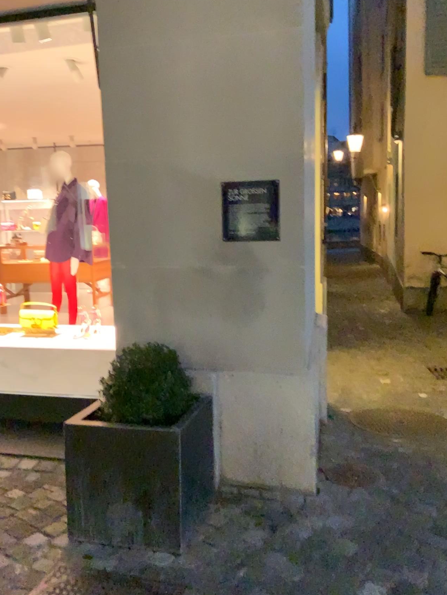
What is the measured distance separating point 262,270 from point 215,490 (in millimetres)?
1078

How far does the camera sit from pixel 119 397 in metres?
2.41

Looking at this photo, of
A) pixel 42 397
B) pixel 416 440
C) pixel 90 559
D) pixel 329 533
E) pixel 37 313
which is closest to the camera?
pixel 90 559

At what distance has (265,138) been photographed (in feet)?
8.40

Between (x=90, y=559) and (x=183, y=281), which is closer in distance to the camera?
(x=90, y=559)

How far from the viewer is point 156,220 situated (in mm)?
2763

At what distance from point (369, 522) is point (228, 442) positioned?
0.75 metres

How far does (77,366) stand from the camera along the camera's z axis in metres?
3.80

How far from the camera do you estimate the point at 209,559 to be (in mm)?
2192

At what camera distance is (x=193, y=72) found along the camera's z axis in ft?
8.52

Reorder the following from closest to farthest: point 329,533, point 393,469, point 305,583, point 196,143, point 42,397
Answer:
point 305,583 → point 329,533 → point 196,143 → point 393,469 → point 42,397

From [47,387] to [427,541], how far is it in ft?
8.41

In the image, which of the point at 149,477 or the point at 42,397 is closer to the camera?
the point at 149,477

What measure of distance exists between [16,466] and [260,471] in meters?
1.31

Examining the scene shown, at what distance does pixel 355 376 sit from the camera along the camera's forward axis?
4.93m

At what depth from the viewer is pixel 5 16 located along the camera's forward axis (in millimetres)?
3204

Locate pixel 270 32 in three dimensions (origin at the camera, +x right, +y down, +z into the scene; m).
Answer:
(0.21, -1.18, 2.47)

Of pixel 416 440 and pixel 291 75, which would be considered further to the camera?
pixel 416 440

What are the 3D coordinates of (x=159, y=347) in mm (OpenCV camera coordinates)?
(-297, 232, 2617)

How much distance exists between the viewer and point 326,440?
341 cm

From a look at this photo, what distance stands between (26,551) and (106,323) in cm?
204

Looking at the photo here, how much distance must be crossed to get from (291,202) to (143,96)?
2.89ft

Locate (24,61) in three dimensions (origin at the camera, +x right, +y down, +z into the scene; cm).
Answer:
(-154, -182, 433)
